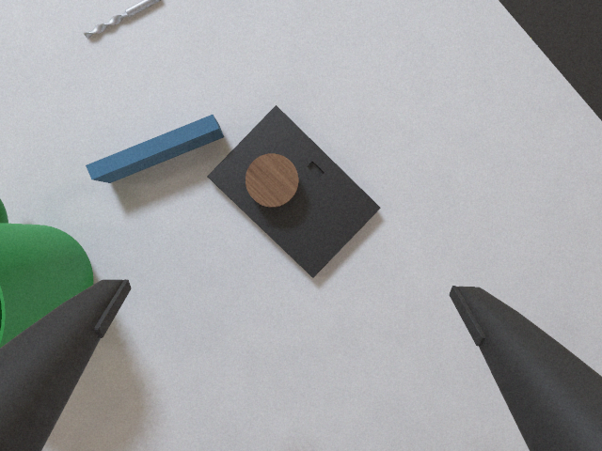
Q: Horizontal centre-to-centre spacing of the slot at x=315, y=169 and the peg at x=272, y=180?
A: 30 millimetres
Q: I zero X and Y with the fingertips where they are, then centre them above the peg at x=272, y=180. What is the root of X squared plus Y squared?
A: 45 millimetres
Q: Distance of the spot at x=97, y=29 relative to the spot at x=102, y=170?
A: 97 millimetres
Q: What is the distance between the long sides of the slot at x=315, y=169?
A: 5 millimetres
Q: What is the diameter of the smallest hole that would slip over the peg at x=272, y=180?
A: 32 millimetres
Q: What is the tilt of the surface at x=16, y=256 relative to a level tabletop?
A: 88°
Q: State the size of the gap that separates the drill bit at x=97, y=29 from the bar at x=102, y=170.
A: 83 millimetres
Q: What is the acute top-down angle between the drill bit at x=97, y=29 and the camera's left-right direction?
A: 29°
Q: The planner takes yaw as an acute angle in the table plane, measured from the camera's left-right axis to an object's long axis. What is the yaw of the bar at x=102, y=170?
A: 22°
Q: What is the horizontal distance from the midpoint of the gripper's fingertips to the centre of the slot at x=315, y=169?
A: 57 millimetres
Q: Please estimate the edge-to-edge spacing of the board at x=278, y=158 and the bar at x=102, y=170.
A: 12 millimetres
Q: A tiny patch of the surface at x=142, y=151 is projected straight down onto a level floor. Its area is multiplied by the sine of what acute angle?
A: 90°
